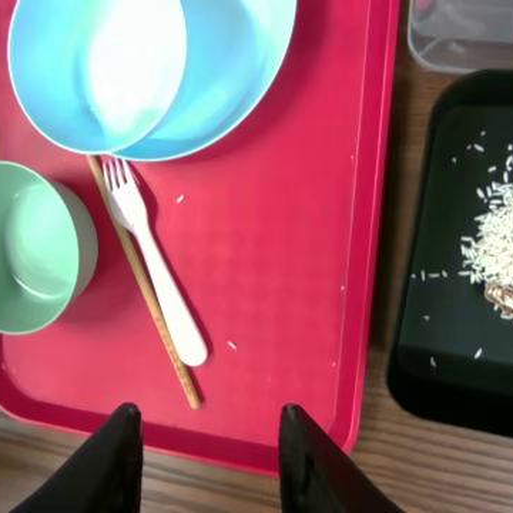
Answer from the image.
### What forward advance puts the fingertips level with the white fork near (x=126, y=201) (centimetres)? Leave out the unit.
23.5

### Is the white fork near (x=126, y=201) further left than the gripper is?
yes

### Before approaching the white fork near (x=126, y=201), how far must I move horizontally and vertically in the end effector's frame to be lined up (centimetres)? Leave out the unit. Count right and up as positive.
[-5.9, -2.8]

